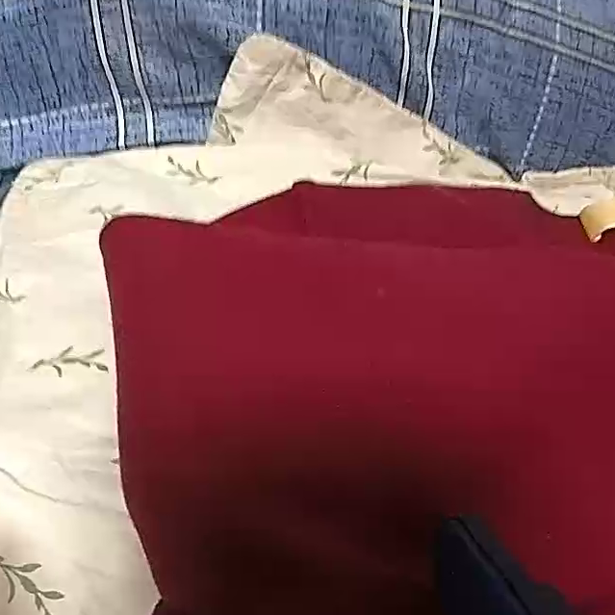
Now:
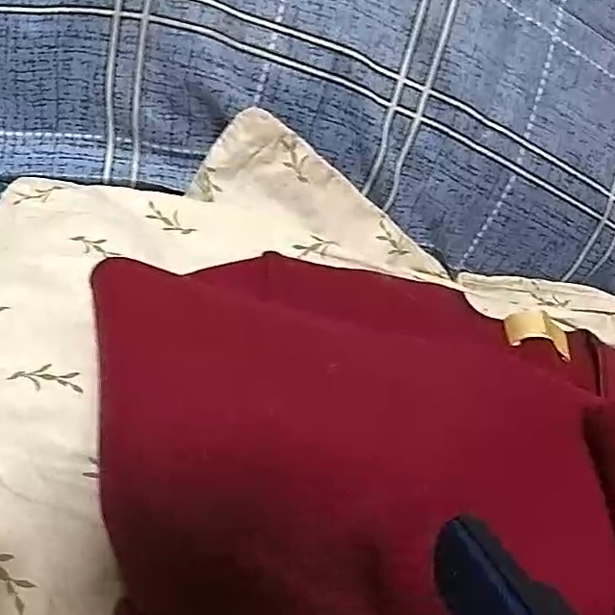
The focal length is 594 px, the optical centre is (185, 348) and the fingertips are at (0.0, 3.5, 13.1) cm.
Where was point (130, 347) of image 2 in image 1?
[146, 311]
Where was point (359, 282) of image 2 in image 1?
[408, 198]
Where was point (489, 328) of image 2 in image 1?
[563, 227]
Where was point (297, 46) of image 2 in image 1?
out of view
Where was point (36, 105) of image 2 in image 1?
[34, 87]
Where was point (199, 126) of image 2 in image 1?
[206, 68]
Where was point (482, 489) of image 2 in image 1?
[554, 411]
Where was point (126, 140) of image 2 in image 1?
[134, 101]
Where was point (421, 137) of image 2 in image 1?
[445, 31]
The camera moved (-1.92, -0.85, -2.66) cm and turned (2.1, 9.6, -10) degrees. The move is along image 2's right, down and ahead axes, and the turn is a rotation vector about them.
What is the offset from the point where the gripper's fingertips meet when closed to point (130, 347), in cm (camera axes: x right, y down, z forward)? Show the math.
In image 1: (146, 311)
Lens distortion: small
With the camera's turn undone = (146, 311) rotated by (-2.1, -9.6, 10) degrees = (50, 317)
Disparity in x = 50 − 130 = -80 px
Pixels from centre = 50 − 185 = -135 px
Depth = (focal length × move right − pixels from centre × move ahead) / disparity = (594 × (-1.92) − (-135) × (-2.66)) / (-80) = (-1140.48 − 359.1) / (-80) = -1499.58 / (-80) = 18.7 cm
Right of the camera = (x − centre x) × depth / focal length = (130 − 185) × 18.7 / 594 = -1.7 cm
Down from the camera = (y − centre y) × depth / focal length = (347 − 348) × 18.7 / 594 = 0.0 cm
From the fingertips = (right, down, depth) − fingertips = (-1.7, 0.0, 18.7) − (0.0, 3.5, 13.1) = (-1.7, -3.5, 5.6) cm
Between the fingers? no
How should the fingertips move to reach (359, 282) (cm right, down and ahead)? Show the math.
In image 1: (408, 198)
Lens distortion: too large to triangulate
Estimated depth ≈ 25.6 cm
Right of the camera ≈ 7.8 cm
Down from the camera ≈ -2.9 cm
From the fingertips = (right, down, depth) − fingertips = (7.8, -2.9, 25.6) − (0.0, 3.5, 13.1) = (7.8, -6.4, 12.5) cm
Between the fingers? no
